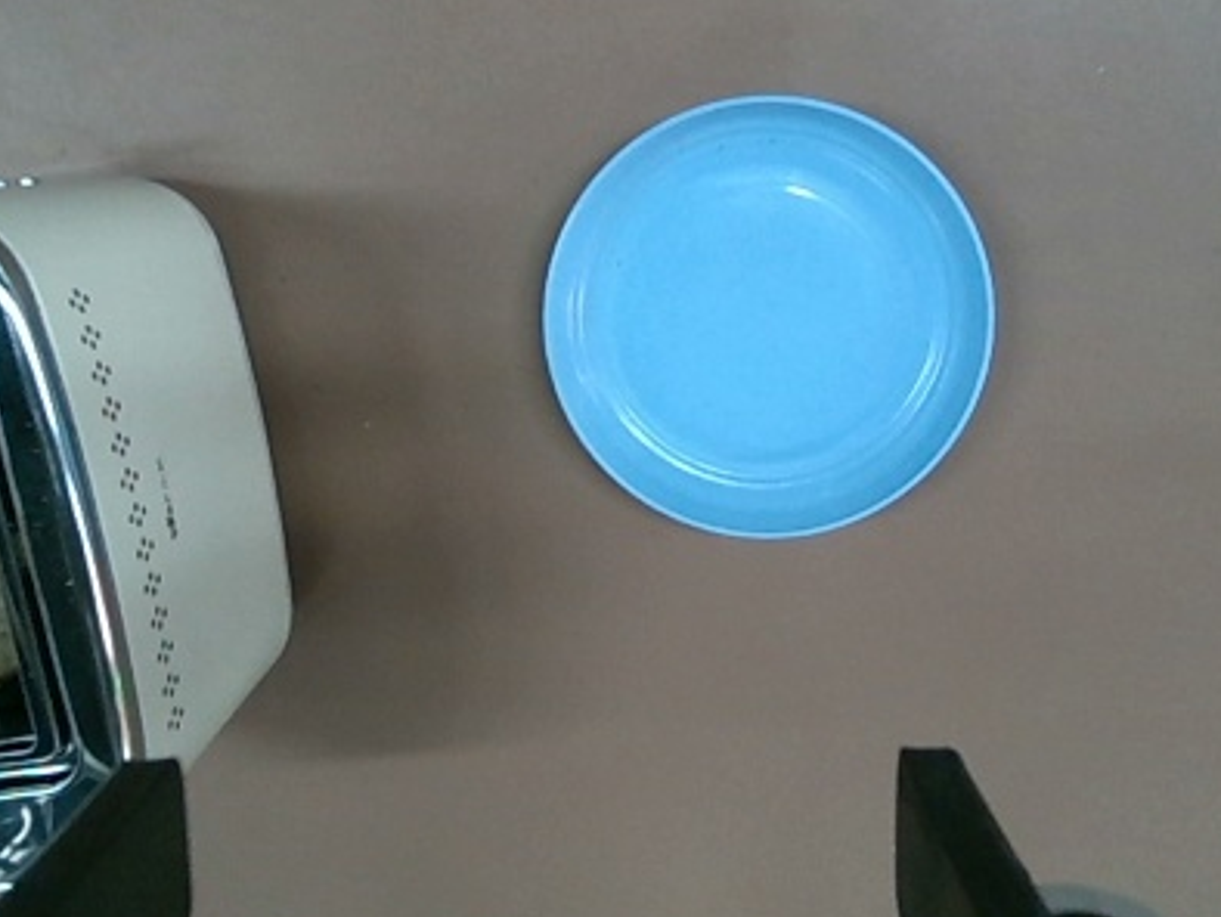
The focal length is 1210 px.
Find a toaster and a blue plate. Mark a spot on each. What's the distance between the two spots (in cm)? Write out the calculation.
Toaster: at (63, 311), depth ≈ 40.9 cm
Blue plate: at (773, 289), depth ≈ 54.4 cm
Difference in the image plane ≈ 25.9 cm
Depth difference = 54.4 − 40.9 = 13.5 cm
Total distance = √(difference in the image plane² + depth difference²) = √(25.9² + 13.5²) = 29.2 cm
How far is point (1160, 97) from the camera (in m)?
0.530
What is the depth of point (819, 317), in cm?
54.5
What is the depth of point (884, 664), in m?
0.579
